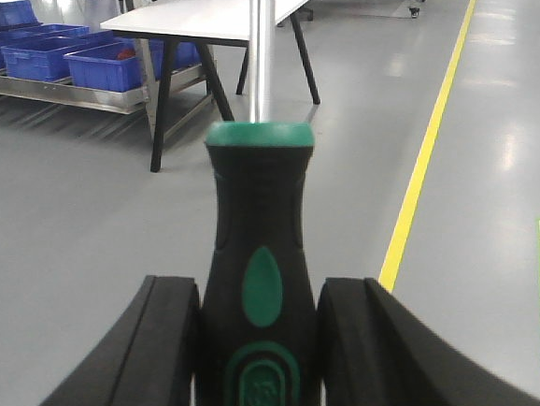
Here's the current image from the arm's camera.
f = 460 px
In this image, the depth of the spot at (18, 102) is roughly 2.97 meters.
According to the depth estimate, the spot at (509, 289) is 1.54 meters from the camera.
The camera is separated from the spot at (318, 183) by 2.07 meters.
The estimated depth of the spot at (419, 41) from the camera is 3.63 meters.
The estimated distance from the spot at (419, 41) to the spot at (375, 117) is 1.43 meters.
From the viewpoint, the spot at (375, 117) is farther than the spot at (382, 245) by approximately 0.87 meters.
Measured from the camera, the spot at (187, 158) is 2.30 meters away.
